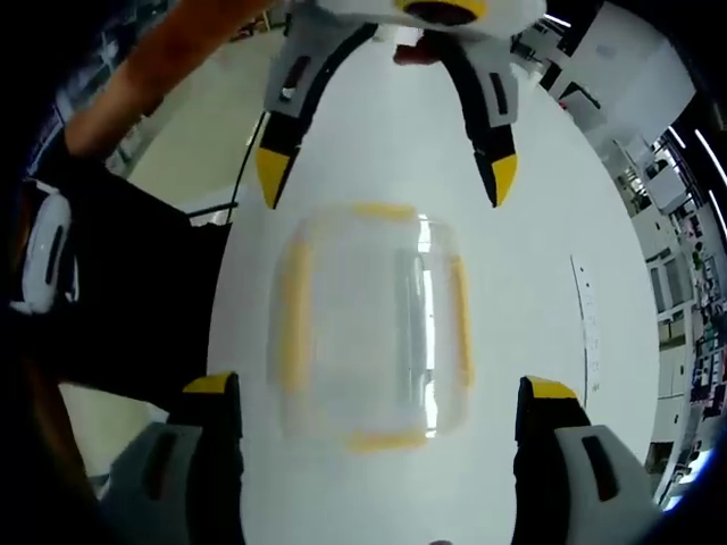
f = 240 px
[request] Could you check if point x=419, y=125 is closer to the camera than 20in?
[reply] Yes
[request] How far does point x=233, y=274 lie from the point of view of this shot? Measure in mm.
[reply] 256mm.
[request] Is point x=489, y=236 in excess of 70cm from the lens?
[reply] No
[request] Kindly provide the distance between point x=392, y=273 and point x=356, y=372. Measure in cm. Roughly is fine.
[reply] 12cm or so.
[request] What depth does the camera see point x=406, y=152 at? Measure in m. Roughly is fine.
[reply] The depth is 0.36m.
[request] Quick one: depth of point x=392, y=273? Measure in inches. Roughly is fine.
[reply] Maybe 11in.
